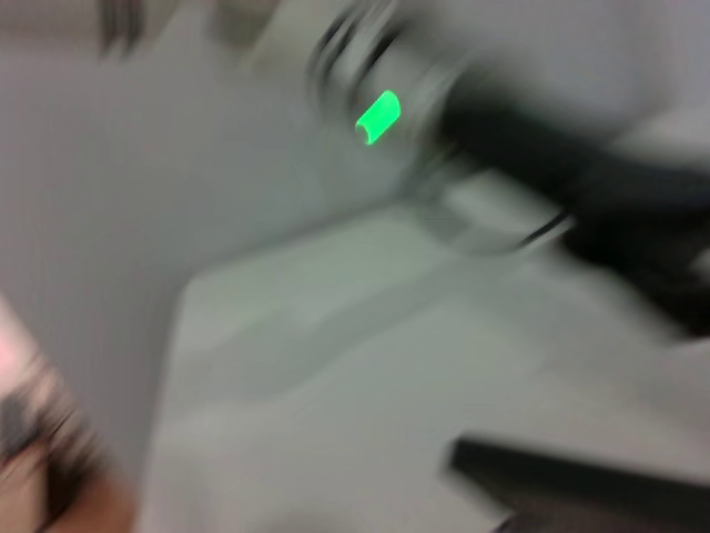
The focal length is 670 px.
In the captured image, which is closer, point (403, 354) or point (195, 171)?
point (403, 354)

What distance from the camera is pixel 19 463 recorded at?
5.157 ft

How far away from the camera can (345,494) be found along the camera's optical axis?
1.146ft

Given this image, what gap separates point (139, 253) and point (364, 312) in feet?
0.922

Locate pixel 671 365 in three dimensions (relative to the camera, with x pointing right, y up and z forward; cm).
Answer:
(17.0, -5.4, 37.4)

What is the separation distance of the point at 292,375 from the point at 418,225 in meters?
0.233

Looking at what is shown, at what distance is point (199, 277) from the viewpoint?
670 millimetres

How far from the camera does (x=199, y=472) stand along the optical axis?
0.396m

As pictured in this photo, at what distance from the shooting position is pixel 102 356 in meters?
0.715

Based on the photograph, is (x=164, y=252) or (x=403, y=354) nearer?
(x=403, y=354)

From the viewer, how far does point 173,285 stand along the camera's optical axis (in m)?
0.696

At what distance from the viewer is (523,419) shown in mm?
365

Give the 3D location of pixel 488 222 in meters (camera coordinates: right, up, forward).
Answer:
(0.113, 0.041, 0.604)

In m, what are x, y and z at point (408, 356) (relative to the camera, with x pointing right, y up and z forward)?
(0.031, -0.059, 0.445)

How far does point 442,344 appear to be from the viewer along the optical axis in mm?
448

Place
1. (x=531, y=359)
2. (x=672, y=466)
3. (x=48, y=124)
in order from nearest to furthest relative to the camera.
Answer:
(x=672, y=466)
(x=531, y=359)
(x=48, y=124)

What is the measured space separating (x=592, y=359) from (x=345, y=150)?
361 mm

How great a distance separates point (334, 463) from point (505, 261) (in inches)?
9.21

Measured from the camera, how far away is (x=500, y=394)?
1.272 ft

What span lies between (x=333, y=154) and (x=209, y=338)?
235 mm

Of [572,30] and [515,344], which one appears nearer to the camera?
[515,344]

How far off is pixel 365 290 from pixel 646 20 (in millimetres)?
414

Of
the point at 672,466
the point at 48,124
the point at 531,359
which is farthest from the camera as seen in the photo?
the point at 48,124
